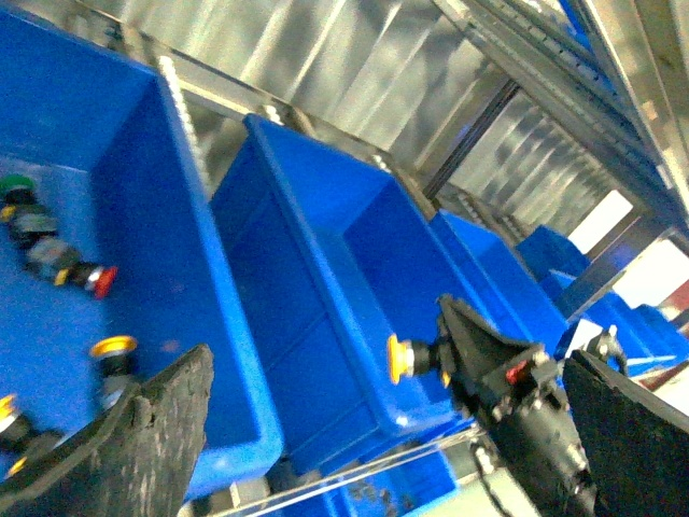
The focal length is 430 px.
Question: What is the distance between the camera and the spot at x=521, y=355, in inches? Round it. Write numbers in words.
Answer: Eleven inches.

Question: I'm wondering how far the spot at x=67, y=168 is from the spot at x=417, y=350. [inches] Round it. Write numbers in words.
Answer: Eighteen inches.

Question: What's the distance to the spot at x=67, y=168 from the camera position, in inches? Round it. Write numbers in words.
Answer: Twenty inches.

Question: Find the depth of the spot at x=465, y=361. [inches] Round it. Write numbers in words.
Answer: Twelve inches.

